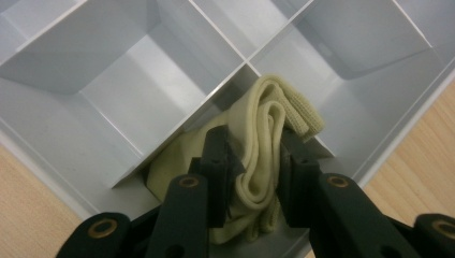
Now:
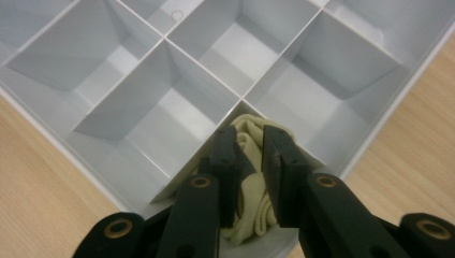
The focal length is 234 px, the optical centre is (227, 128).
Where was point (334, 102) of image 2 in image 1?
[334, 81]
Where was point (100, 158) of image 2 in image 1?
[38, 120]
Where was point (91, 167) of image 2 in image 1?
[22, 135]
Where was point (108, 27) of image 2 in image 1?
out of view
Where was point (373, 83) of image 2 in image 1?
[388, 65]
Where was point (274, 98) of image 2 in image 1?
[269, 66]
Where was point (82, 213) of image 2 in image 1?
[13, 183]
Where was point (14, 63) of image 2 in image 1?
out of view
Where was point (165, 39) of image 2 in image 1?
out of view
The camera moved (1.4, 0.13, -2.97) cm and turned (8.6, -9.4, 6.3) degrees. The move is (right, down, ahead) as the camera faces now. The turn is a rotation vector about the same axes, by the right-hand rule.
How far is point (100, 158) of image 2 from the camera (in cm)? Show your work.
In image 1: (38, 120)
Lens distortion: small
With the camera's turn undone = (38, 120) rotated by (-8.6, 9.4, -6.3) degrees = (95, 171)
Parallax in y = 171 − 158 = 13 px
Pixels from centre = 171 − 128 = 43 px
Depth = (focal length × move down − pixels from centre × move ahead) ÷ parallax = (234 × 0.13 − 43 × (-2.97)) ÷ 13 = (30.42 − (-127.71)) ÷ 13 = 158.13 ÷ 13 = 12.2 cm
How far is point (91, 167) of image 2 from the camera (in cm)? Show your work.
In image 1: (22, 135)
Lens distortion: small
With the camera's turn undone = (22, 135) rotated by (-8.6, 9.4, -6.3) degrees = (82, 186)
Parallax in y = 186 − 167 = 19 px
Pixels from centre = 186 − 128 = 58 px
Depth = (focal length × move down − pixels from centre × move ahead) ÷ parallax = (234 × 0.13 − 58 × (-2.97)) ÷ 19 = (30.42 − (-172.26)) ÷ 19 = 202.68 ÷ 19 = 10.7 cm
